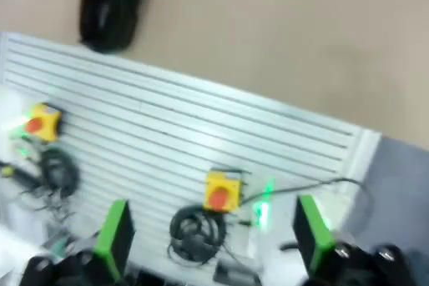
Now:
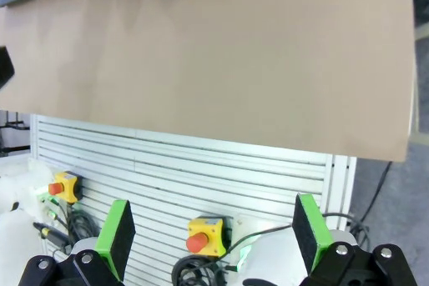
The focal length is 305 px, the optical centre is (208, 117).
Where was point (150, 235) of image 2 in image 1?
[148, 182]
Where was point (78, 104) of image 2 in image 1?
hidden
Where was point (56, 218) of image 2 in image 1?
[27, 157]
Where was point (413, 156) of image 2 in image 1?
hidden
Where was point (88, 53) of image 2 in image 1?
out of view
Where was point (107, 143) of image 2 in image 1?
[103, 76]
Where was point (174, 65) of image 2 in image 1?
[240, 10]
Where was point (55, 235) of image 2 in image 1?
[21, 175]
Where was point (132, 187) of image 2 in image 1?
[130, 128]
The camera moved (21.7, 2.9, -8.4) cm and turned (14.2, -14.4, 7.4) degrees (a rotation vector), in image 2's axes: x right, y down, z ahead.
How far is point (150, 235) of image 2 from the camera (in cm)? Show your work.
In image 1: (148, 182)
Lens distortion: too large to triangulate
Estimated depth ≈ 78.0 cm
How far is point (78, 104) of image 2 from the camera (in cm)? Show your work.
In image 1: hidden, so can't triangulate
Estimated depth ≈ 67.2 cm
